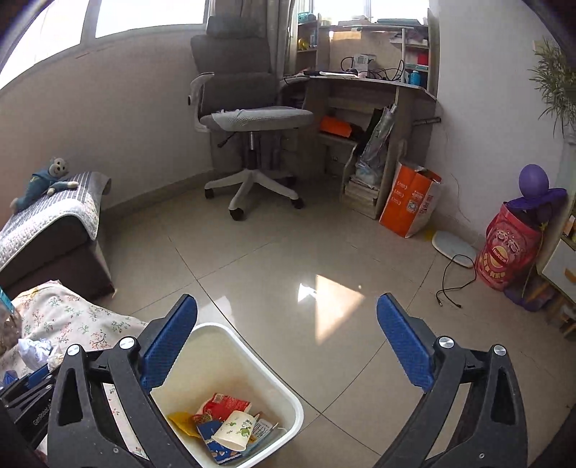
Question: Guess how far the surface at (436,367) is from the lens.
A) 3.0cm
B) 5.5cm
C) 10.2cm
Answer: B) 5.5cm

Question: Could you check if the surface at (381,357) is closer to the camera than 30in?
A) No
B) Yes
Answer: B) Yes

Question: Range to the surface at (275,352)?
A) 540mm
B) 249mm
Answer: A) 540mm

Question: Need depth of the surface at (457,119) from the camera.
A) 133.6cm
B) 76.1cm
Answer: B) 76.1cm

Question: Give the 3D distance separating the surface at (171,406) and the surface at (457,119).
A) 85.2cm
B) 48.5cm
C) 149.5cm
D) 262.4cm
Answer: C) 149.5cm

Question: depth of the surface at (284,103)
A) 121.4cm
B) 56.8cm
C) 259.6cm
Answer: A) 121.4cm

